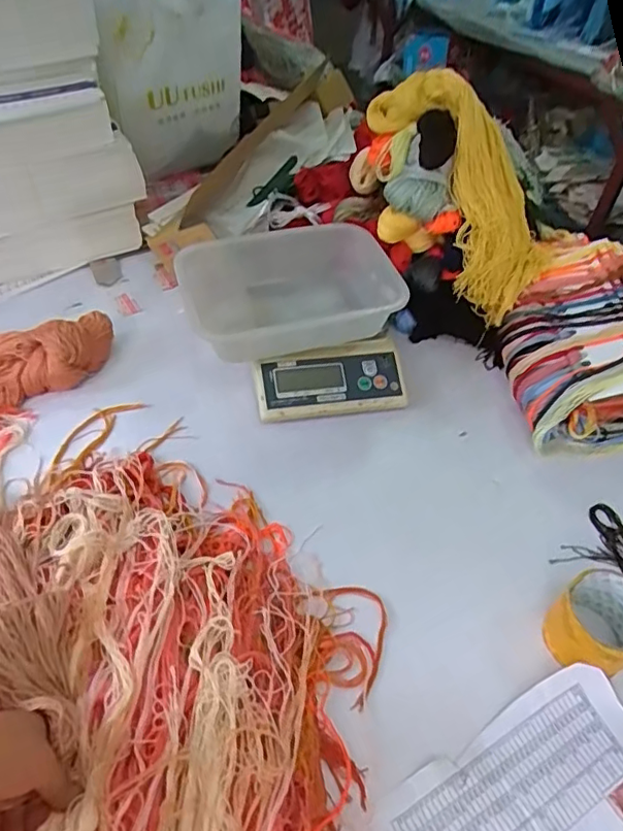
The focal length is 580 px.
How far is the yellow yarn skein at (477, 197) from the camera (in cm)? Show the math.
Endpoints: (404, 79), (519, 297)
Real span: about 34.9 cm
Apparent span = sqrt((519 - 404)^2 + (297 - 79)^2) = 246 px
Depth = focal length * real span / apparent span = 580 * 34.9 / 246 = 82.3 cm
